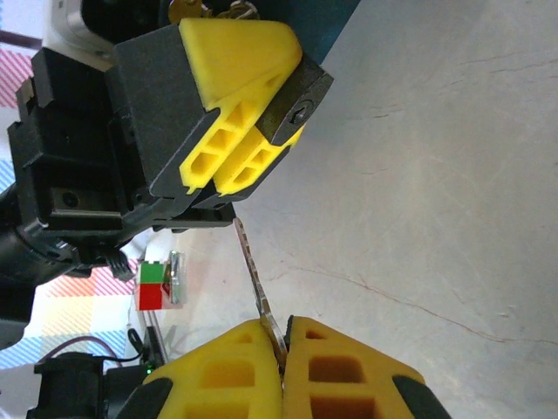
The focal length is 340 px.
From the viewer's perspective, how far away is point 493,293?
0.111 meters

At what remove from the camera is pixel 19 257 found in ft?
0.535

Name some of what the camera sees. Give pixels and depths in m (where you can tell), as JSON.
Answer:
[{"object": "key", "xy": [250, 263]}, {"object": "padlock", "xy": [296, 96], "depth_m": 0.118}]

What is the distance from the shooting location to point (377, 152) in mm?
161

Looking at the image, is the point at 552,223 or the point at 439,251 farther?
the point at 439,251

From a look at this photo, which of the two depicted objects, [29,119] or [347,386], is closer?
[347,386]

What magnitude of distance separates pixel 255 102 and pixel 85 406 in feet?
1.408

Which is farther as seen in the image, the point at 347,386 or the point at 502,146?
the point at 502,146

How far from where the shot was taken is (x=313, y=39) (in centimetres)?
19.9

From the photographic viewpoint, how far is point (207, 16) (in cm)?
14.1

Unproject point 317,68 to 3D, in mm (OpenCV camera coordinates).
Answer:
(15, -48, 116)

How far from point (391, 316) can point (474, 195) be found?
60 millimetres

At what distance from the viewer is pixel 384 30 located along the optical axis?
0.165 metres

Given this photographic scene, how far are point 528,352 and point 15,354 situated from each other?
84.1 cm

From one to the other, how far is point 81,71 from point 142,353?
0.504 meters

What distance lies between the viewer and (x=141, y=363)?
532 millimetres

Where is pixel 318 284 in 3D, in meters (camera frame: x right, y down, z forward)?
(0.024, 0.041, 0.191)

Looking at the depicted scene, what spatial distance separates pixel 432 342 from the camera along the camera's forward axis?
128mm
